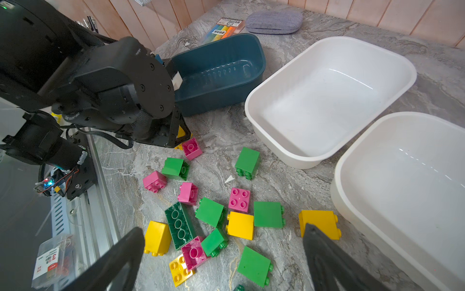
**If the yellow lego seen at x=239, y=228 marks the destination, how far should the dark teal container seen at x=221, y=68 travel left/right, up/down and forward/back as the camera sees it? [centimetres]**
2.7 cm right / 31.4 cm down / 20.1 cm back

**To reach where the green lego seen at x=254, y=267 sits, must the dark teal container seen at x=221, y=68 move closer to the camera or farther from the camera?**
closer

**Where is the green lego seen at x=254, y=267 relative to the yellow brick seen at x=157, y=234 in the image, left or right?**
right

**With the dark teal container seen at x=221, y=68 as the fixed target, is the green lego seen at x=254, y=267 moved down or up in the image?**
up

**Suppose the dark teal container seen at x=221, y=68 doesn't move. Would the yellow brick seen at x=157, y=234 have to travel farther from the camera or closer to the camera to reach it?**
farther

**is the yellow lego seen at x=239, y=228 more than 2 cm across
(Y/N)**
Y

